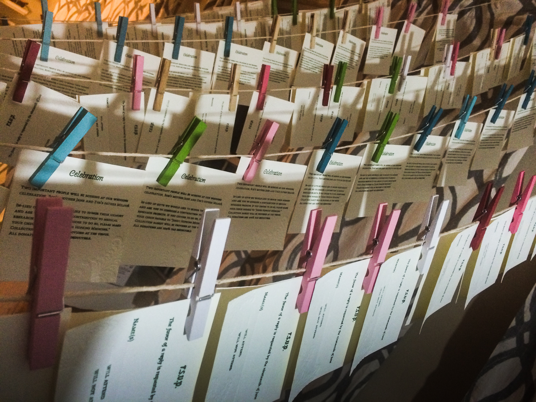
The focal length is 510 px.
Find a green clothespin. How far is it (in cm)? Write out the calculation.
Position in the image: (182, 149)
Endpoints: (160, 184), (200, 119)
Apparent size = √((200 − 160)² + (184 − 119)²) = 76 px
Real size ≈ 5.8 cm
Distance = focal length × real size ÷ apparent size = 510 × 5.8 ÷ 76 = 38.9 cm
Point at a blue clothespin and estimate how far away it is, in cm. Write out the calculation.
Position in the image: (63, 145)
Endpoints: (34, 185), (88, 112)
Apparent size = √((88 − 34)² + (185 − 112)²) = 91 px
Real size ≈ 6.0 cm
Distance = focal length × real size ÷ apparent size = 510 × 6.0 ÷ 91 = 33.6 cm
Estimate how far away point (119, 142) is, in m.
0.46
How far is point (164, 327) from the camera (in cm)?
32.9
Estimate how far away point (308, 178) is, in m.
0.51
